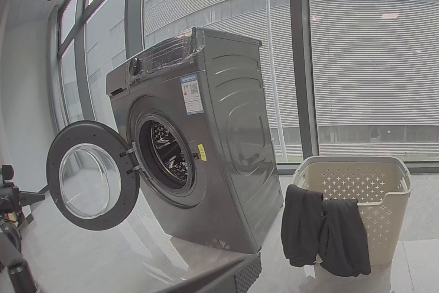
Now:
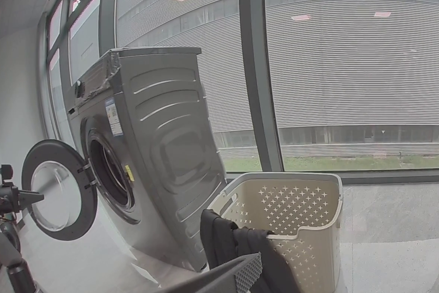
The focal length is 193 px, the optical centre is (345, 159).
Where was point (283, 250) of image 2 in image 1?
[364, 217]
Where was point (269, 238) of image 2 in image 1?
[358, 205]
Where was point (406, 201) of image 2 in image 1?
[435, 188]
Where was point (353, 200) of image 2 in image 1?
hidden
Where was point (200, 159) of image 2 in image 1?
[260, 145]
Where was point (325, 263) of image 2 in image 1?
[396, 229]
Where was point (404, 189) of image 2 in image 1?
[431, 178]
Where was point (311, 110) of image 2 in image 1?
[350, 106]
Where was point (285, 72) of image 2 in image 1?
[327, 70]
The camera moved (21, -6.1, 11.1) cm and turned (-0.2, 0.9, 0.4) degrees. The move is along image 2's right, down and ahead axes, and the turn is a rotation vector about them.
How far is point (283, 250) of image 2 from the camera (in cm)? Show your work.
Same point in image 1: (364, 217)
Lens distortion: too large to triangulate
Estimated depth ≈ 44.2 cm
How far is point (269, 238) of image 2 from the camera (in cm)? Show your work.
Same point in image 1: (358, 205)
Lens distortion: too large to triangulate
Estimated depth ≈ 42.4 cm
